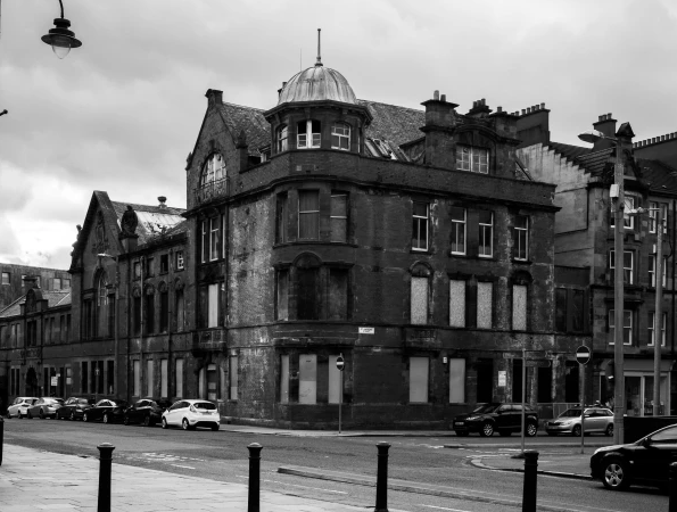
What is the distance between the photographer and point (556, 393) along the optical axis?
181 feet

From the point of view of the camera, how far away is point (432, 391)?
50529 mm

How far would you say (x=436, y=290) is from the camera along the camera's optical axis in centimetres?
5120

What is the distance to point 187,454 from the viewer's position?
2863 cm

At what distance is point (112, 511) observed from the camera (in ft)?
46.7

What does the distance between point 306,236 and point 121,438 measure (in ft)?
49.4

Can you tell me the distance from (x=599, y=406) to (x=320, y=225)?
15.7 metres

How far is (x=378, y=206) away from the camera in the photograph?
49.5 metres

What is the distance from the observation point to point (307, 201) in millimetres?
48095

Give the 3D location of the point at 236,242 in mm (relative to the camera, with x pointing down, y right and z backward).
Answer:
(-682, -5336, -53661)

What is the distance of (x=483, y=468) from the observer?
2599 cm

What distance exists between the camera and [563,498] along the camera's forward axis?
61.1ft

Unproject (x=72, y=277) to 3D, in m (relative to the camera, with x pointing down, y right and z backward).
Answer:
(1.59, -20.14, -77.73)

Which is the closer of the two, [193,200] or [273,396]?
[273,396]

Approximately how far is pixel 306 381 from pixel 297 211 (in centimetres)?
788

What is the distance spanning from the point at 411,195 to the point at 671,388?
21.3 metres

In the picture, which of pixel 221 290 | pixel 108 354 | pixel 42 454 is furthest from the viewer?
pixel 108 354

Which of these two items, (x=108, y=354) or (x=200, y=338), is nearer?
(x=200, y=338)

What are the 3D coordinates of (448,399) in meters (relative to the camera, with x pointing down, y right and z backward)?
(7.14, 5.48, -51.36)

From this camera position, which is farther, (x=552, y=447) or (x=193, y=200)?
(x=193, y=200)

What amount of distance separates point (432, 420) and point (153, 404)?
13927 millimetres

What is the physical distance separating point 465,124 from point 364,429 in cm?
1638

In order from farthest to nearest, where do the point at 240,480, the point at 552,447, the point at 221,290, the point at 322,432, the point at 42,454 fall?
1. the point at 221,290
2. the point at 322,432
3. the point at 552,447
4. the point at 42,454
5. the point at 240,480
